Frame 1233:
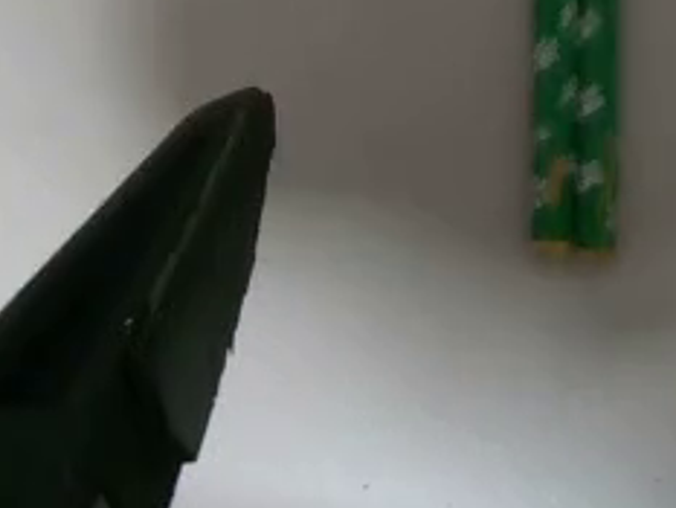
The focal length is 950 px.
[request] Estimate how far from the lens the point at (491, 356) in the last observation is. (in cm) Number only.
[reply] 16.3
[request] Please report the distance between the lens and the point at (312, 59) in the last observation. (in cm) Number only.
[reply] 15.5
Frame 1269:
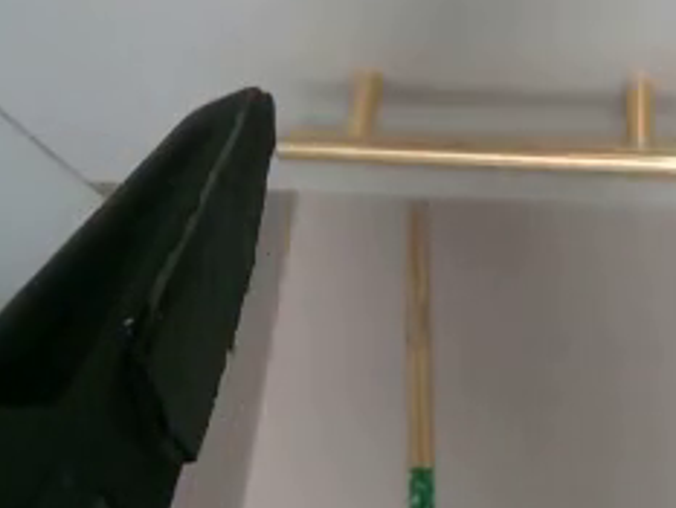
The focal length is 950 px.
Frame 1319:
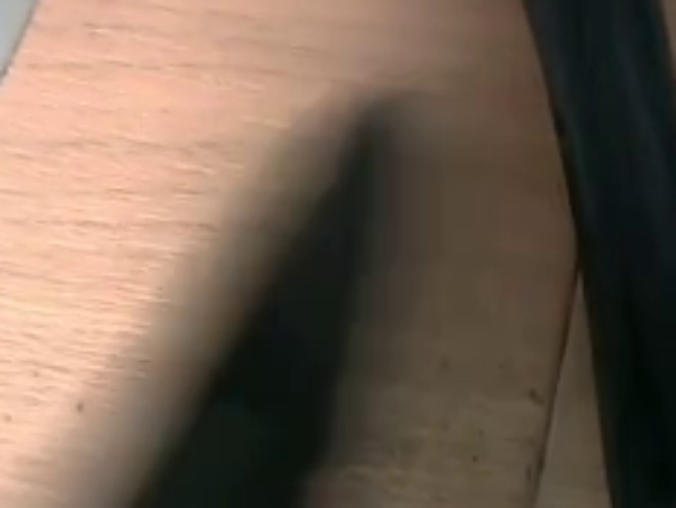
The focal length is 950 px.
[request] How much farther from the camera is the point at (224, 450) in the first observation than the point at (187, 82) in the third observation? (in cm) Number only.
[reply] 3.6
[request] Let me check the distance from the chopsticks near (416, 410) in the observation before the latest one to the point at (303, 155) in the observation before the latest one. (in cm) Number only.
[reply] 25.5
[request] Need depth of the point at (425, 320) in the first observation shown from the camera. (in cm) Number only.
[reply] 16.4
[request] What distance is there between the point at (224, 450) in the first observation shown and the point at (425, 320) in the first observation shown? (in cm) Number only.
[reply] 4.2
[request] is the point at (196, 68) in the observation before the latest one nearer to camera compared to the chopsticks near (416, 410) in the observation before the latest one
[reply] Yes
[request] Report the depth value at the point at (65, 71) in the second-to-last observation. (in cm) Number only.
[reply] 33.4
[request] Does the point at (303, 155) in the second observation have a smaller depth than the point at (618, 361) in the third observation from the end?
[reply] No
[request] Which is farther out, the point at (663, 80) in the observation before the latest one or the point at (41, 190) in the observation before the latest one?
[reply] point at (41, 190) in the observation before the latest one
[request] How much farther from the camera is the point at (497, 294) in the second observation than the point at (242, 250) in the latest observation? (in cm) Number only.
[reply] 41.6
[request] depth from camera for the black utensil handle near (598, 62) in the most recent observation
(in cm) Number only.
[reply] 10.2
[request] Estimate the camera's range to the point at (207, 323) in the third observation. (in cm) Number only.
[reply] 13.2
